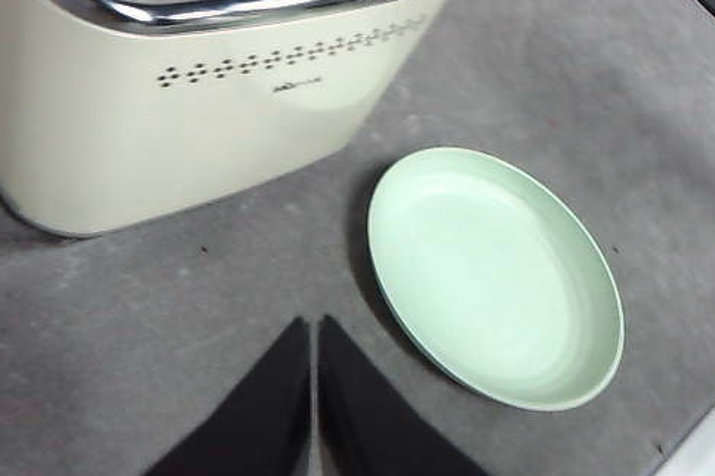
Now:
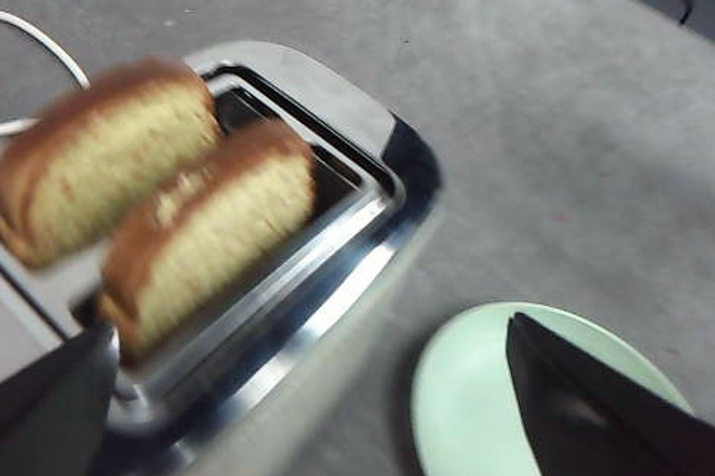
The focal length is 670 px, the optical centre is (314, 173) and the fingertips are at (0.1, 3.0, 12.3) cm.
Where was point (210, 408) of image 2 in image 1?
[226, 4]
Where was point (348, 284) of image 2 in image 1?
out of view
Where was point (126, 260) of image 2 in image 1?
out of view
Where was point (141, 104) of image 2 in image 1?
out of view
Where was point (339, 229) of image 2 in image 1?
out of view
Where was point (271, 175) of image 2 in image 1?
out of view
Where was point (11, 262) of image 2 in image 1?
out of view
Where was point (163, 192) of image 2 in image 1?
out of view
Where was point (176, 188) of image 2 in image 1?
out of view
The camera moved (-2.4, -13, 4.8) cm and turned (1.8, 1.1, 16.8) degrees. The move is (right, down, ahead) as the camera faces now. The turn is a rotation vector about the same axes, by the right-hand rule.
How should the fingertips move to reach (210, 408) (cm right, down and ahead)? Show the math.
Same point in image 1: (226, 4)
Lens distortion: small
Without the rotation = (226, 4) rotated by (-1.8, -1.1, -16.8) degrees = (172, 60)
Parallax in y = 60 - 408 = -348 px
Pixels from centre = 60 - 173 = -113 px
Depth = (focal length * move down - pixels from centre * move ahead) / parallax = (670 * (-13) - (-113) * 4.8) / (-348) = (-8710 - (-542.4)) / (-348) = -8167.6 / (-348) = 23.5 cm
Right of the camera = (x - centre x) * depth / focal length = (210 - 314) * 23.5 / 670 = -3.6 cm
Down from the camera = (y - centre y) * depth / focal length = (408 - 173) * 23.5 / 670 = 8.2 cm
From the fingertips = (right, down, depth) - fingertips = (-3.6, 8.2, 23.5) - (0.1, 3.0, 12.3) = (-3.7, 5.2, 11.2) cm
Between the fingers? no
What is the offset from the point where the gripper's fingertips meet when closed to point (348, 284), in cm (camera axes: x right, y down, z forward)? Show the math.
Same point in image 1: out of view, so can't triangulate
Estimated depth ≈ 27.7 cm
Right of the camera = (x - centre x) * depth / focal length = (348 - 314) * 27.7 / 670 = 1.4 cm
Down from the camera = (y - centre y) * depth / focal length = (284 - 173) * 27.7 / 670 = 4.6 cm
From the fingertips = (right, down, depth) - fingertips = (1.4, 4.6, 27.7) - (0.1, 3.0, 12.3) = (1.3, 1.6, 15.4) cm
Between the fingers? no
